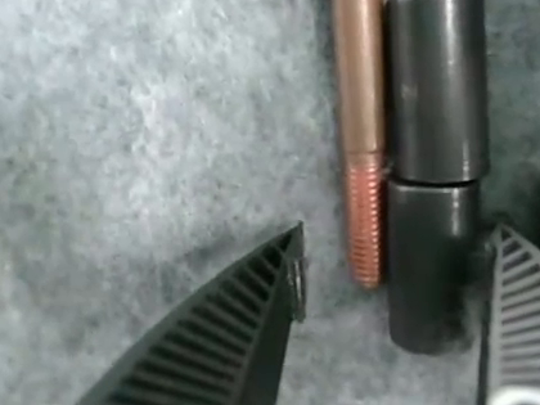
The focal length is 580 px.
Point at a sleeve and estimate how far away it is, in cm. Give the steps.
Pixel: (432, 282)
Endpoints: (428, 354), (433, 185)
Apparent size = √((433 − 428)² + (354 − 185)²) = 169 px
True size ≈ 3.3 cm
Depth = focal length × true size ÷ apparent size = 580 × 3.3 ÷ 169 = 11.3 cm
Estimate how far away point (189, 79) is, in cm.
12.3
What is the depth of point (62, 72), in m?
0.13
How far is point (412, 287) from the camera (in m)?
0.11
